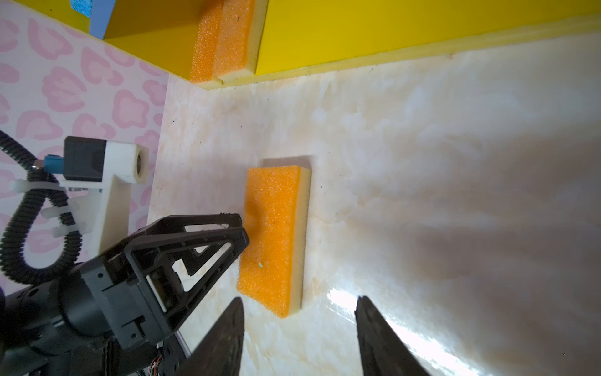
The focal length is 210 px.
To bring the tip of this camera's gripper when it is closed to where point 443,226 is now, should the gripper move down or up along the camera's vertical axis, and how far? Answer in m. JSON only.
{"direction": "up", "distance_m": 0.031}

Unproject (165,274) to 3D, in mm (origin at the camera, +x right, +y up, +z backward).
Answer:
(-94, -57, -148)

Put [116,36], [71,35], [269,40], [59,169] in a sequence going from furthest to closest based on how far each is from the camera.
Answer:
[71,35]
[116,36]
[269,40]
[59,169]

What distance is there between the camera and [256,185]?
0.207 metres

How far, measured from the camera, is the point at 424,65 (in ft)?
0.434

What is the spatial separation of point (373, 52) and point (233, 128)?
19.8cm

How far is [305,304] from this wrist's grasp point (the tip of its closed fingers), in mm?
93

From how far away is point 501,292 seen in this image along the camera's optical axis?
100 millimetres

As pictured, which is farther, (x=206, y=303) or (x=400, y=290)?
(x=206, y=303)

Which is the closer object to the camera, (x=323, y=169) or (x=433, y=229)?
(x=433, y=229)

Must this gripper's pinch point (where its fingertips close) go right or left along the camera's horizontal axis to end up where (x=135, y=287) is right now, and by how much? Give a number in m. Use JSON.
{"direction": "left", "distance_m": 0.105}

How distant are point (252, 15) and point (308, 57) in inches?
3.74

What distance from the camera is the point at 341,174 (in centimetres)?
16.6

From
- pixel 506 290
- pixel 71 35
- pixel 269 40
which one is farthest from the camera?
pixel 71 35

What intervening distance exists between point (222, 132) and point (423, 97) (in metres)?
0.259

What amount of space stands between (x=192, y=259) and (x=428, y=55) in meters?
0.269

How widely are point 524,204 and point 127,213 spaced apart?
0.261 m

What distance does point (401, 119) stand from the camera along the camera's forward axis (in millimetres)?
139

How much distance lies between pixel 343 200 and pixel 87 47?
68.1 centimetres

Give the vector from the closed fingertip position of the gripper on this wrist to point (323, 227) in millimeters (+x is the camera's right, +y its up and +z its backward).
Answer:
(21, 20, -78)

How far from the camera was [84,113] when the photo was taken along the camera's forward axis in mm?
491

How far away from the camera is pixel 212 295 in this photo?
0.925 feet

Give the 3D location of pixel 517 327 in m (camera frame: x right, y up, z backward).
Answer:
(0.100, -0.059, -0.096)

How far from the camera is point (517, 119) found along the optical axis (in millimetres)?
102

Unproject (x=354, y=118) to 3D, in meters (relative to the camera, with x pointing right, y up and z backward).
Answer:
(0.043, 0.051, -0.162)

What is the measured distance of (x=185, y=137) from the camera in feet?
1.324

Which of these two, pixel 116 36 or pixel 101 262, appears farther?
pixel 116 36
